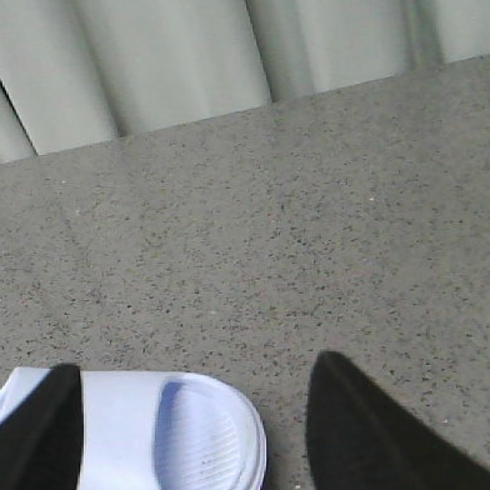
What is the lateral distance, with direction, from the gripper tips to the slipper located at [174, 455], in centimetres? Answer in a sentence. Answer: The lateral move that lines the hand up with the slipper located at [174, 455] is 1.0 cm to the left.
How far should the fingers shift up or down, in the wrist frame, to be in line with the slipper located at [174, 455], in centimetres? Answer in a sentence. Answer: For the arm to point straight at the slipper located at [174, 455], its up/down shift in the gripper's own frame is 13.5 cm down.
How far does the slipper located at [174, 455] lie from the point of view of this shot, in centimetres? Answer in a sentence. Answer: From where the picture was taken, the slipper located at [174, 455] is about 30.0 cm away.
